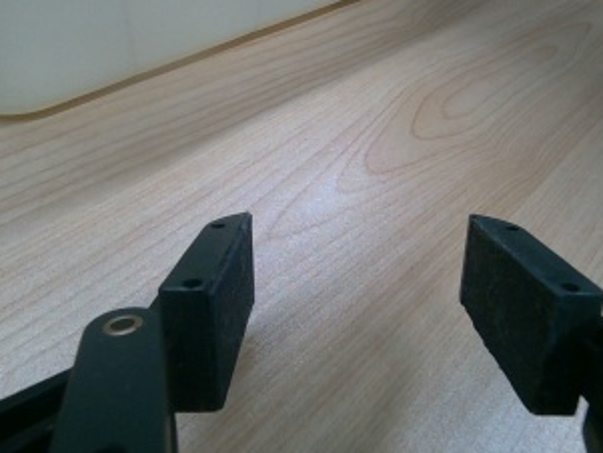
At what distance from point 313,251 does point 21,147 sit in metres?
0.099

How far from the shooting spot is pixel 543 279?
0.069m

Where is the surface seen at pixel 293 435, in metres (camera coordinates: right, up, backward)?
(-0.002, -0.048, -0.101)

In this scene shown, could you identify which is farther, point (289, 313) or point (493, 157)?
point (493, 157)

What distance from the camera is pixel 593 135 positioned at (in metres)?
0.186

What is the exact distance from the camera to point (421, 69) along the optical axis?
0.651 ft

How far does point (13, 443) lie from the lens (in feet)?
0.191

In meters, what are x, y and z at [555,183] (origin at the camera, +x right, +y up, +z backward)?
(0.099, 0.017, -0.165)

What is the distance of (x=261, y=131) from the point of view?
0.524ft

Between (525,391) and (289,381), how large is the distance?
5.5 cm

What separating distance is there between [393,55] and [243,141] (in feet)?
0.308

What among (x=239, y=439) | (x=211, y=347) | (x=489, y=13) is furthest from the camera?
(x=489, y=13)

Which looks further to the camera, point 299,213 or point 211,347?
point 299,213

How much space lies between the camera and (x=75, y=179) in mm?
136

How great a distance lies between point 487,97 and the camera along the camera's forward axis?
0.192m

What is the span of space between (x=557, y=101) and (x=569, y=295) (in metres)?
0.172

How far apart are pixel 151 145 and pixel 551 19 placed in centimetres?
24.2

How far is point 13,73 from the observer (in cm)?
13.1

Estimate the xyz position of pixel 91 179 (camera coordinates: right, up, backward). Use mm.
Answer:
(-65, 15, -137)

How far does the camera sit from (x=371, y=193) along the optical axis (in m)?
0.148

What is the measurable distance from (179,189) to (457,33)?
0.565 feet

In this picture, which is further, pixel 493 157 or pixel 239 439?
pixel 493 157

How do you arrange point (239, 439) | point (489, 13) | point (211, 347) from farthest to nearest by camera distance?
1. point (489, 13)
2. point (239, 439)
3. point (211, 347)
